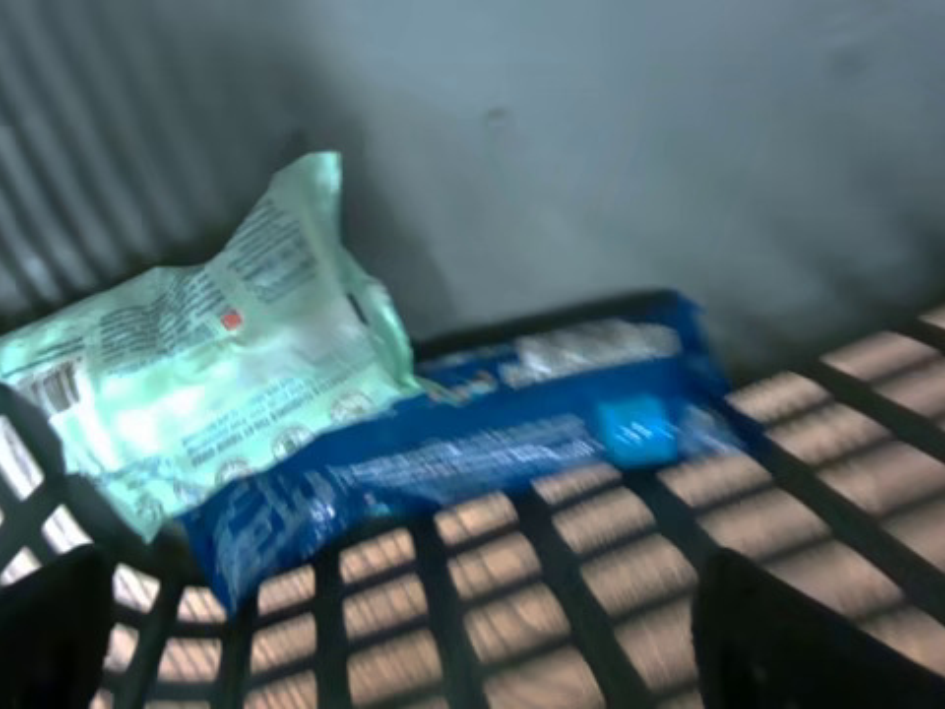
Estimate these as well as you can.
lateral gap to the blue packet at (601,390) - right: 0.061 meters
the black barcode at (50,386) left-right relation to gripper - left
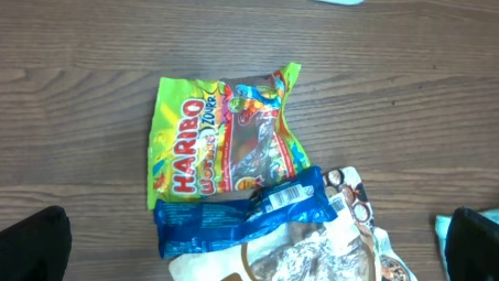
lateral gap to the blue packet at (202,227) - left: 0.051 meters
